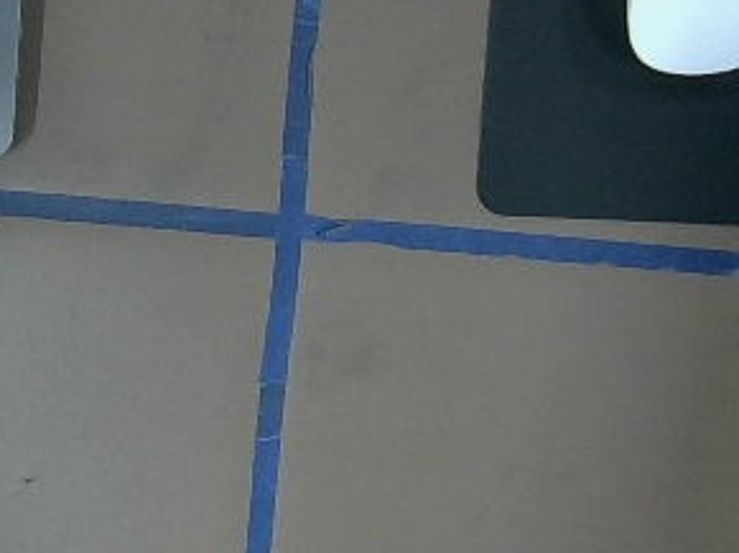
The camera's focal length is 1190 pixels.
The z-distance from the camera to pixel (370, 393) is 470 mm.
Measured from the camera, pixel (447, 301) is 469 mm away.
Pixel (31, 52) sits 436 mm from the camera.
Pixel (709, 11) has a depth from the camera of 442 mm.
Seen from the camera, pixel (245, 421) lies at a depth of 466 mm.
